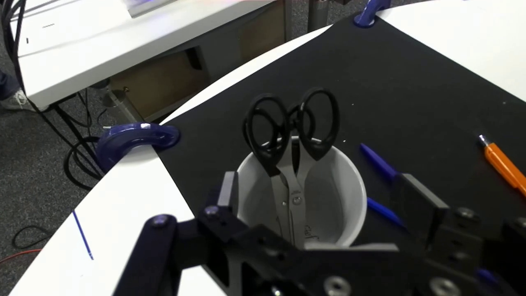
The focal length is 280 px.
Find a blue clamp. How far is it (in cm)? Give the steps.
Pixel: (128, 136)
Endpoints: (96, 154), (169, 125)
Apparent size = √((169 - 96)² + (154 - 125)²) = 79 px
True size ≈ 9.0 cm
Depth = focal length × true size / apparent size = 280 × 9.0 / 79 = 31.9 cm
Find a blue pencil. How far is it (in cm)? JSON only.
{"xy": [84, 241], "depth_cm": 28.8}
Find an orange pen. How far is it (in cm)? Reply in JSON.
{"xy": [499, 160], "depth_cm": 27.6}
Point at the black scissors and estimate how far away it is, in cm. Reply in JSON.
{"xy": [273, 152], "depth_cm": 19.1}
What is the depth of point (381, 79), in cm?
35.9
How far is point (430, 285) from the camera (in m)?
0.07
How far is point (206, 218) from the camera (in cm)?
11.0
